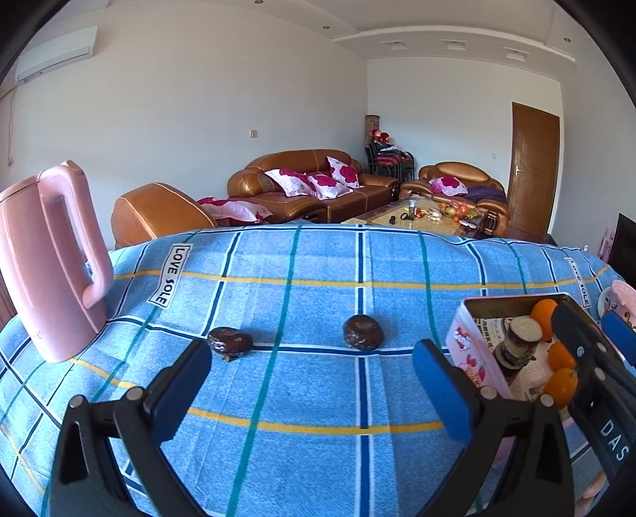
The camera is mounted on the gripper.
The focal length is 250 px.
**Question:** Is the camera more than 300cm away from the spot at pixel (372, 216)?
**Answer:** Nope.

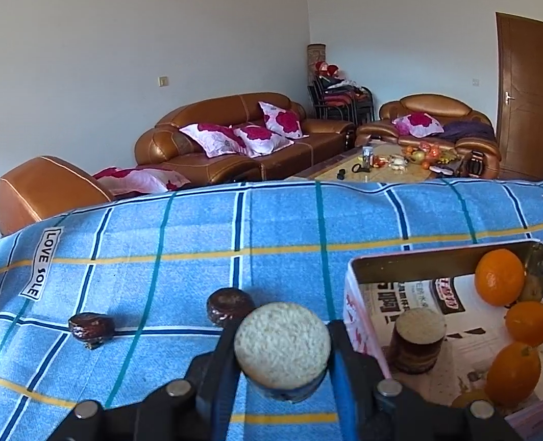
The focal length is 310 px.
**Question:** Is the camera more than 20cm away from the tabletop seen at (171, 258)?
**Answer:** Yep.

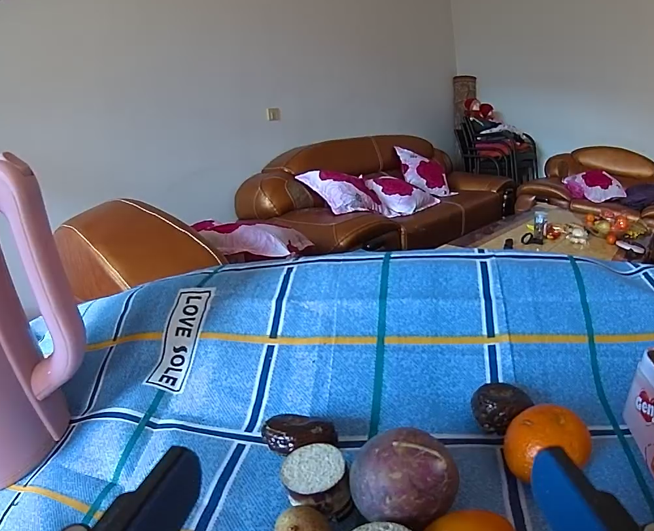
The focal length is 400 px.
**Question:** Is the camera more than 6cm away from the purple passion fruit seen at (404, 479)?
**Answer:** Yep.

